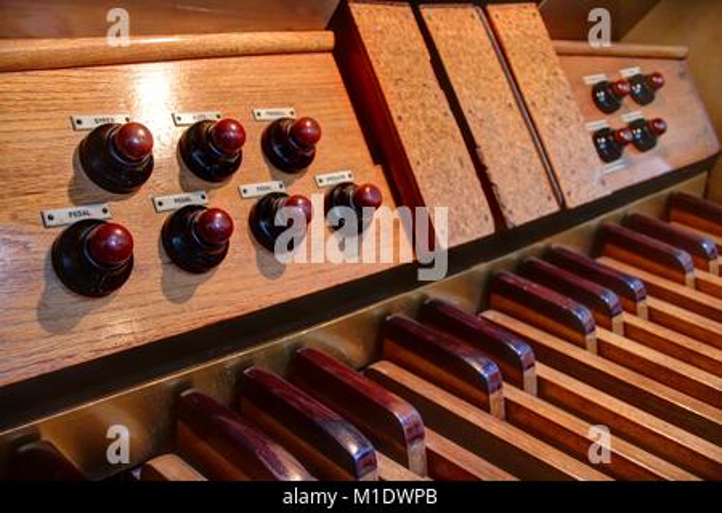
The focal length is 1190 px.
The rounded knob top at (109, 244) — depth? The rounded knob top at (109, 244) sits 0.819m from the camera.
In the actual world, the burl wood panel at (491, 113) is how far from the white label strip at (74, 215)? distance from the burl wood panel at (491, 113) to the white label strip at (74, 215) is roughly 0.474m
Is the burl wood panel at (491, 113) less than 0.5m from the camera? No
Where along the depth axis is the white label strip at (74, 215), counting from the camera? The range from the camera to the white label strip at (74, 215) is 0.850m.
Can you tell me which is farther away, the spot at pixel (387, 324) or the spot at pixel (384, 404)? Out of the spot at pixel (387, 324) and the spot at pixel (384, 404), the one further from the camera is the spot at pixel (387, 324).
